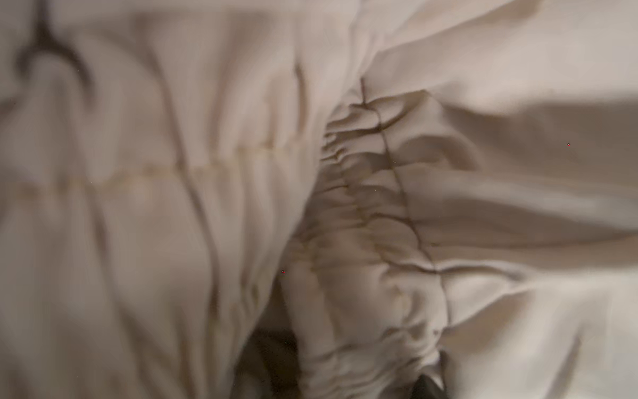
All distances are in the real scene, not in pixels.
Measure the straight-line distance from the spot at (436, 71) to the spot at (621, 220). -> 6.5 centimeters.
If I'm looking through this camera, how far away is the spot at (195, 391)? -> 7.0 centimeters.
Tell me the distance from the camera to the spot at (621, 220). -> 10.5 centimeters.
Give the depth of the spot at (436, 71) relative to the camera. -> 8.9 centimeters.
Camera distance of the spot at (595, 177)? -> 10.2 centimeters.
From the viewpoint of this shot, is the spot at (462, 136) under 20 centimeters away? -> Yes.
